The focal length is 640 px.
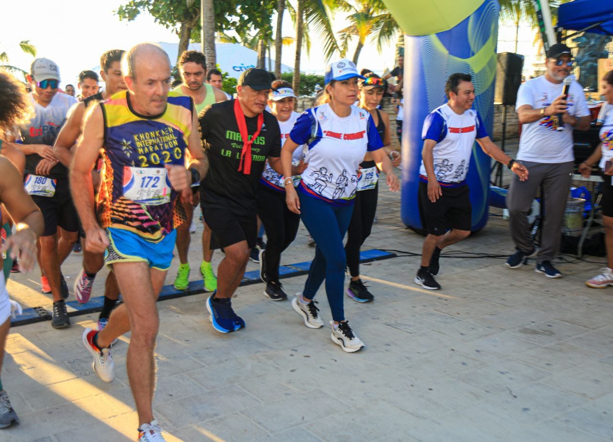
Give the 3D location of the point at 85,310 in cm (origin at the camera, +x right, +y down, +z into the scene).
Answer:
(-185, 75, 536)

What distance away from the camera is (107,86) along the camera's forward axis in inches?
192

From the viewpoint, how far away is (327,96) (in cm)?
498

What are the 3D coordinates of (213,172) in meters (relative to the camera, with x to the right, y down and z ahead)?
(-0.71, -0.37, 4.89)

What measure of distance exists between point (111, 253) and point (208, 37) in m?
10.7

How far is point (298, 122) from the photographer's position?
475 centimetres

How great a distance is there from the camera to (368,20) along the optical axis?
2511cm

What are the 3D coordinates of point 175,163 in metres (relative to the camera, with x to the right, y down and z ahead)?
(-0.71, -0.31, 3.48)

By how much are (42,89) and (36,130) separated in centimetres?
37

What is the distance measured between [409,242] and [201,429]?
521 centimetres

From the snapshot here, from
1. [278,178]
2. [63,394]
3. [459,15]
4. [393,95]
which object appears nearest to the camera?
[63,394]

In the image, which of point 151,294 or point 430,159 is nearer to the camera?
point 151,294

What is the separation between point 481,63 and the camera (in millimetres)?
7984

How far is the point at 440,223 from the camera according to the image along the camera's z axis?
20.1 feet

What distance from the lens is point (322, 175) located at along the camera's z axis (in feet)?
15.6

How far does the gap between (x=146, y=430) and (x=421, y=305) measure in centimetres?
315

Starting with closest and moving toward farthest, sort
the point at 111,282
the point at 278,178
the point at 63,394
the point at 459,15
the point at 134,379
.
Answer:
the point at 134,379 < the point at 63,394 < the point at 111,282 < the point at 278,178 < the point at 459,15

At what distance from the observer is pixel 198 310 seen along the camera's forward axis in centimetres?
550

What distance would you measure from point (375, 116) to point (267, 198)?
133 cm

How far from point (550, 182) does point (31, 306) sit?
16.9ft

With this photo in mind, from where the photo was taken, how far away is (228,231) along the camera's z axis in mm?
4801

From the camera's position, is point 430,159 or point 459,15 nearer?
point 430,159

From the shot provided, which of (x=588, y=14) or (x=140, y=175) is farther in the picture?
(x=588, y=14)
